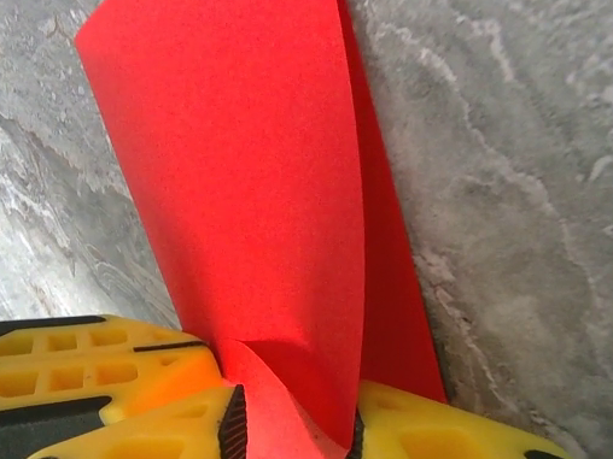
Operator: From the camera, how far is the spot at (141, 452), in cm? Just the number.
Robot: 7.0
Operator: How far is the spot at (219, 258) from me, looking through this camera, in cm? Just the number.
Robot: 12.1
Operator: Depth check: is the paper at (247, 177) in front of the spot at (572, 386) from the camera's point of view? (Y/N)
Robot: N.
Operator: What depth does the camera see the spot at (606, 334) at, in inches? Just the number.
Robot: 2.5
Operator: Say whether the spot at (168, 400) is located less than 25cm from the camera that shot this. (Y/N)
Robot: Y.
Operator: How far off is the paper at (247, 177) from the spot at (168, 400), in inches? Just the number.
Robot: 2.5
